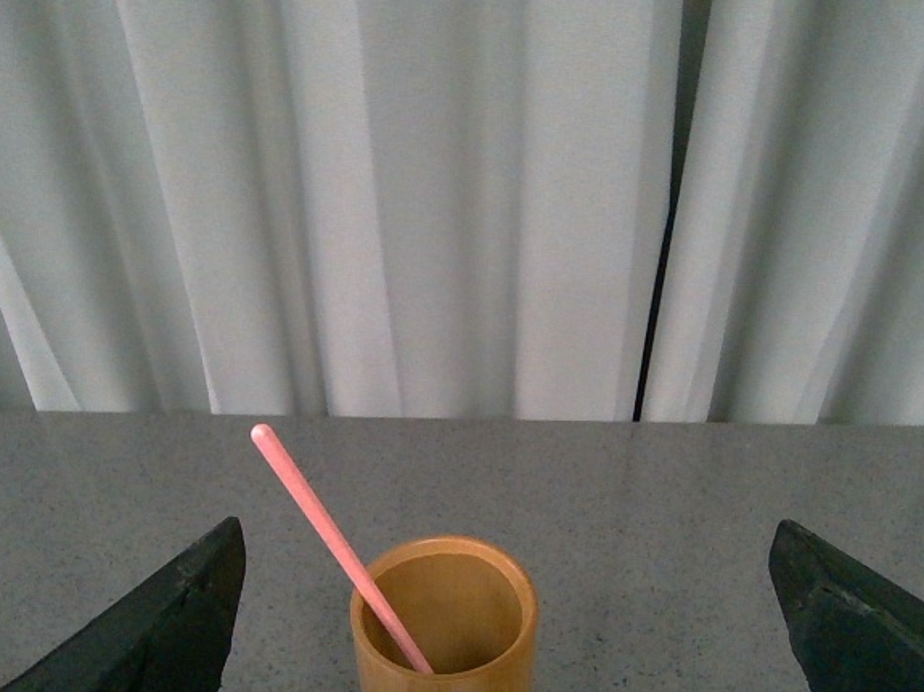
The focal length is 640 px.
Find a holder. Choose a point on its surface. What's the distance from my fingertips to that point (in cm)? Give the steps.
Where the fingertips would meet: at (492, 537), depth ≈ 10.0 cm
Holder: at (445, 659), depth ≈ 34.4 cm
Ahead = object depth - fingertip depth = 34.4 - 10.0 = 24.4 cm
Right of the fingertips ≈ -0.6 cm
Down from the fingertips ≈ 12.1 cm
Distance = √(ahead² + right² + down²) = √(24.4² + (-0.6)² + 12.1²) = 27.2 cm
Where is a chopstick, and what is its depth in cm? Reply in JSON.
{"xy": [331, 540], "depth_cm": 26.4}
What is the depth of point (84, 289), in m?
0.609
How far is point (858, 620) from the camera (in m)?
0.080
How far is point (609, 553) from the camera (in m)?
0.483
